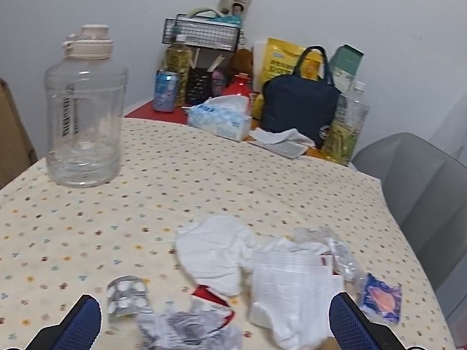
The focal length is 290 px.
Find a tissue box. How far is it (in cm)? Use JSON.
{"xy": [221, 118], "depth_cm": 64.1}
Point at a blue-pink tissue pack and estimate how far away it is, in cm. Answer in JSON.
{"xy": [380, 301], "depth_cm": 29.0}
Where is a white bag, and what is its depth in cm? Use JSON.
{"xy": [293, 305], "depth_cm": 24.6}
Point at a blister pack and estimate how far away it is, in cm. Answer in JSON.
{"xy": [127, 294], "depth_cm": 22.7}
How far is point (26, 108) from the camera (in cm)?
113.6
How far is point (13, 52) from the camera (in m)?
0.98
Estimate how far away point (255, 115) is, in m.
0.89
